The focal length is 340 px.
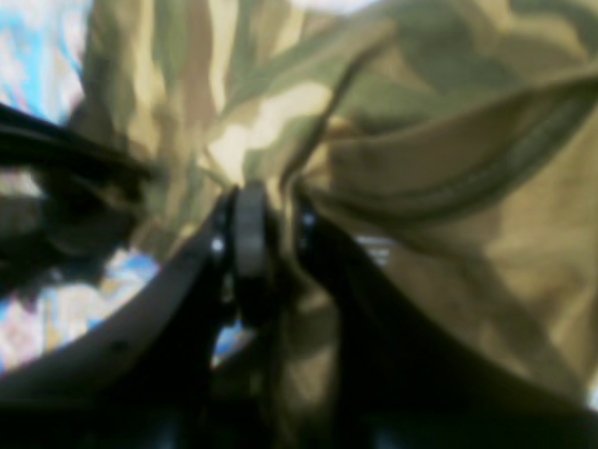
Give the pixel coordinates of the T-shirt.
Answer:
(431, 156)

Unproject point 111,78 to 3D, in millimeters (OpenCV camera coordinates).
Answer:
(-102, -79, 177)

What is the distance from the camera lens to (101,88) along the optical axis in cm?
17.7

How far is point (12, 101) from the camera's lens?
7.04 inches

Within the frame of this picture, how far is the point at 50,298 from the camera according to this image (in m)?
0.196

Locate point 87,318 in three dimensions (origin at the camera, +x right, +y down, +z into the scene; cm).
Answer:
(-13.0, 5.8, 19.9)

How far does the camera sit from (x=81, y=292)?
196 mm

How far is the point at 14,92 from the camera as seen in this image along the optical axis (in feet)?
0.585

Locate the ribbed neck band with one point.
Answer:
[494,168]

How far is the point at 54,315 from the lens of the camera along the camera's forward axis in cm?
19.8

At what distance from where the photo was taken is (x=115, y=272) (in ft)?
0.637

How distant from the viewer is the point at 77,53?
17.9 centimetres
